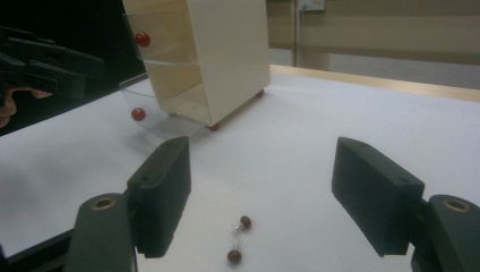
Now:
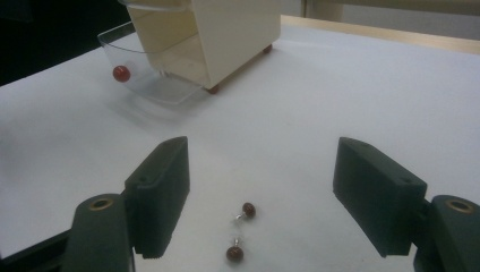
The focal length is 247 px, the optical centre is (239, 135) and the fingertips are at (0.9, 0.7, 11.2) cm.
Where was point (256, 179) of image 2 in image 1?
[252, 198]
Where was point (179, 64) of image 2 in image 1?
[185, 106]
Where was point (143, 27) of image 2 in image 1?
[155, 77]
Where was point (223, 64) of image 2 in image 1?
[222, 105]
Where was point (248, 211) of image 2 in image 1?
[245, 223]
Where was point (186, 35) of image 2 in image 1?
[191, 84]
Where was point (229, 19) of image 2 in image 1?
[227, 70]
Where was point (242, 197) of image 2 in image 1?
[240, 213]
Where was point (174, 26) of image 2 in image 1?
[182, 76]
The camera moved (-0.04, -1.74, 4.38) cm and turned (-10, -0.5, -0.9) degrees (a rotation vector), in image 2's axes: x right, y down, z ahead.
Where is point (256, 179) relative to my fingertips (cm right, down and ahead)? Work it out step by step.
In image 1: (252, 198)
Lens distortion: small
Without the rotation = (252, 198) rotated by (10, 0.5, 0.9) degrees = (253, 154)
Shift in y = 154 - 179 = -25 px
Pixels from centre = 154 - 135 = 19 px
Depth = (focal length * move down - pixels from centre * move ahead) / shift = (247 * (-1.74) - 19 * 4.38) / (-25) = (-429.78 - 83.22) / (-25) = -513 / (-25) = 20.5 cm
Right of the camera = (x - centre x) * depth / focal length = (256 - 239) * 20.5 / 247 = 1.4 cm
Down from the camera = (y - centre y) * depth / focal length = (179 - 135) * 20.5 / 247 = 3.7 cm
Offset = (right, down, depth) - fingertips = (1.4, 3.7, 20.5) - (0.9, 0.7, 11.2) = (0.5, 3.0, 9.3) cm
Would closing now pinch that exact spot? no
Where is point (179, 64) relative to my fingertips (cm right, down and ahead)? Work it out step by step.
In image 1: (185, 106)
Lens distortion: small
Without the rotation = (185, 106) rotated by (10, 0.5, 0.9) degrees = (186, 60)
Shift in x = 186 - 179 = 7 px, too small to triangulate
Depth by eye: about 24.5 cm
Right of the camera: about -6.0 cm
Down from the camera: about -7.2 cm
Offset = (right, down, depth) - fingertips = (-6.0, -7.2, 24.5) - (0.9, 0.7, 11.2) = (-6.9, -7.9, 13.3) cm
Would closing now pinch that exact spot? no
